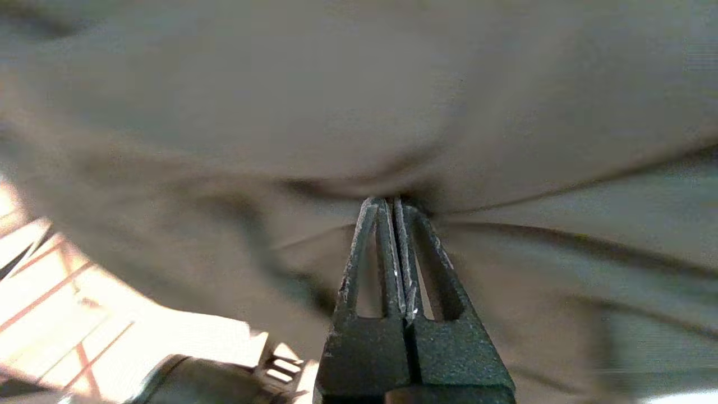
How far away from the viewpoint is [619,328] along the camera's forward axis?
0.13 meters

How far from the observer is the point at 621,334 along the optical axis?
5.26 inches

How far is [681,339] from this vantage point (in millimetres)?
129

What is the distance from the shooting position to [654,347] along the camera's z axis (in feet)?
0.43

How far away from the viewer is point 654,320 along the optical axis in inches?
5.10
